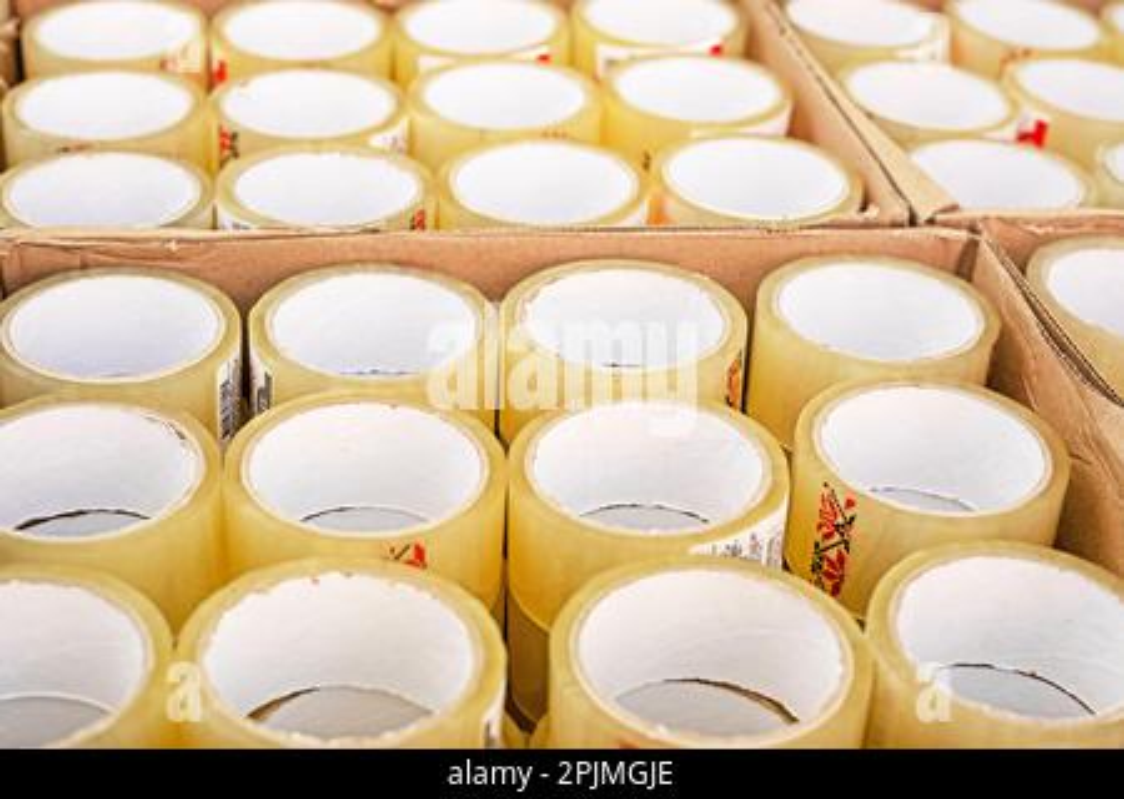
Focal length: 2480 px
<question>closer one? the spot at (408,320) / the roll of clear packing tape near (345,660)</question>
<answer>roll of clear packing tape near (345,660)</answer>
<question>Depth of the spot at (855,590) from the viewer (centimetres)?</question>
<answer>76.9</answer>
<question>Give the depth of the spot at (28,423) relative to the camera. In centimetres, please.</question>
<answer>77.1</answer>
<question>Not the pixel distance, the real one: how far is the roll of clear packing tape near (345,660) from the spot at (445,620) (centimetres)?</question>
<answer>4.1</answer>
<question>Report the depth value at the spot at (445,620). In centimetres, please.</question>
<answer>68.8</answer>
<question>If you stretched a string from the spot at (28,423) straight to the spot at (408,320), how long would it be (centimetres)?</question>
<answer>15.6</answer>
